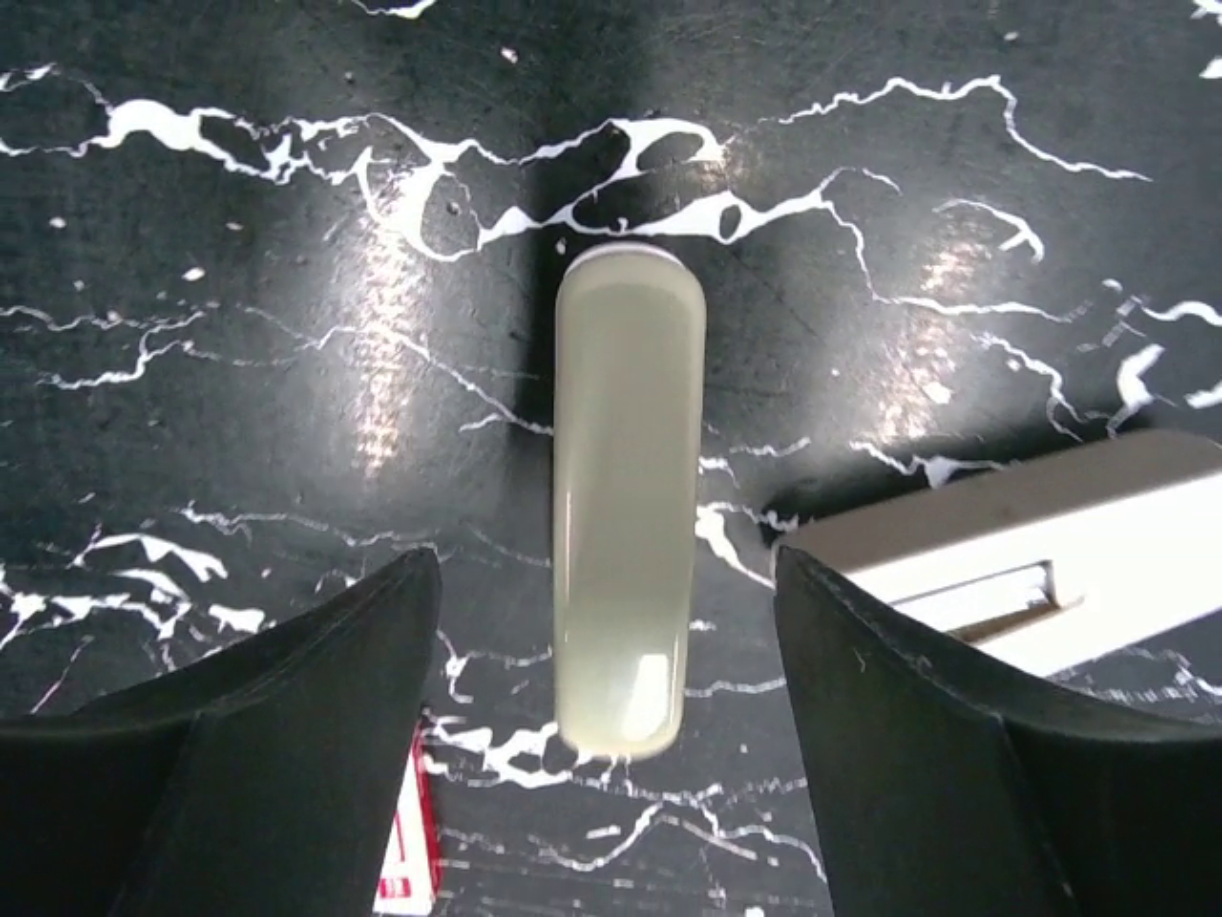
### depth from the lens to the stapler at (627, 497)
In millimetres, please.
142mm

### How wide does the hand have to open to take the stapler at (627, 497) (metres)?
0.027m

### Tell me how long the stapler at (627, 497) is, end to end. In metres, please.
0.104m

